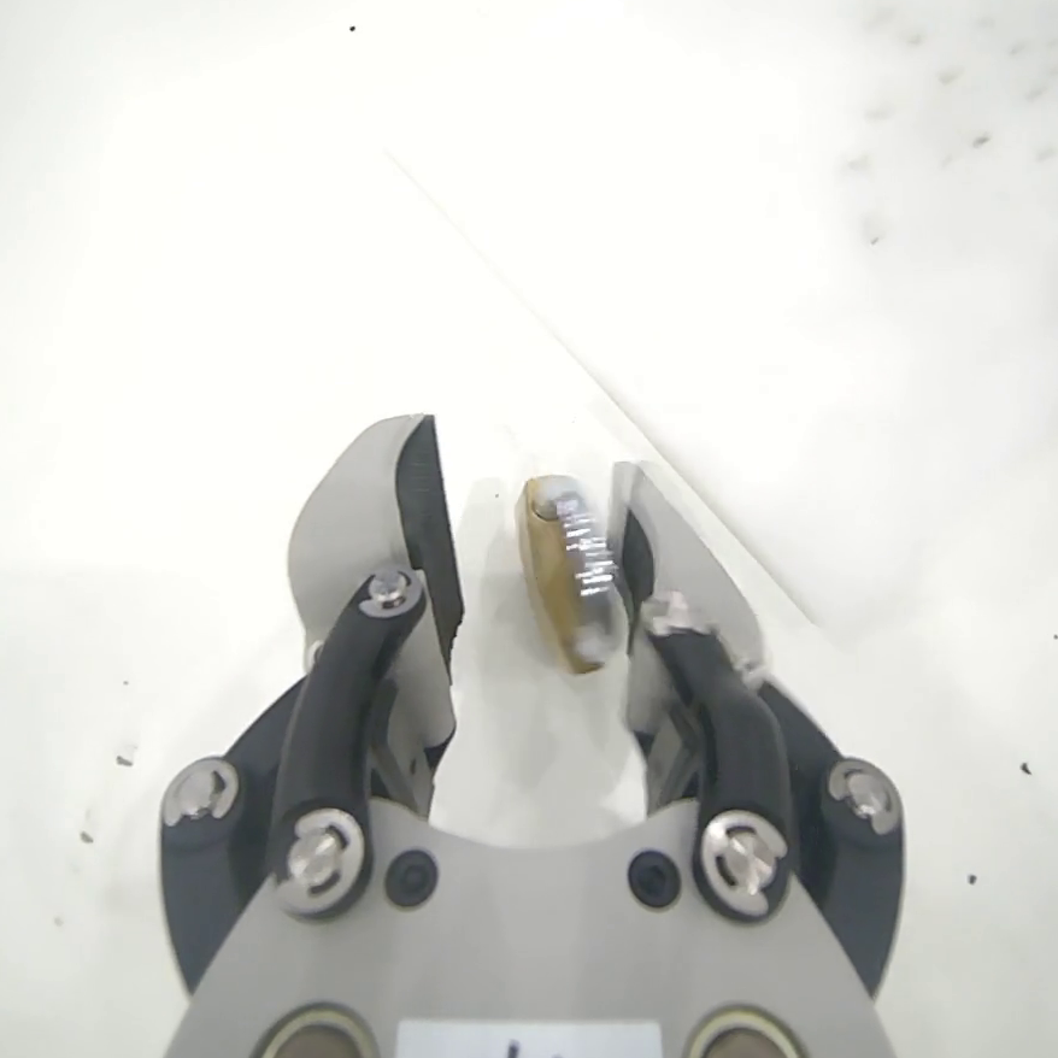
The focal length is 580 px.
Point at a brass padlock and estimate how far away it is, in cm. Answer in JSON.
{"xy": [566, 565], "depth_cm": 11.2}
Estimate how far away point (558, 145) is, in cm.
17.8
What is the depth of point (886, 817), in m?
0.069
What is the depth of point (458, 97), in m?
0.181
